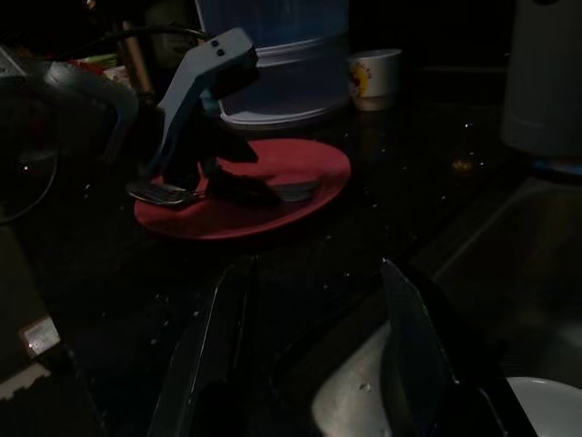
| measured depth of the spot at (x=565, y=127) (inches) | 14.0 |
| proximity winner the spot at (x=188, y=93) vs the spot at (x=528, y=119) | spot at (x=188, y=93) |
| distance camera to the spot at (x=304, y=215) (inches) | 12.0 |
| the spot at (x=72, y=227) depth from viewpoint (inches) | 15.5 |
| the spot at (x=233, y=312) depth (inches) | 3.1 |
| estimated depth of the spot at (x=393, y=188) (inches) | 14.3 |
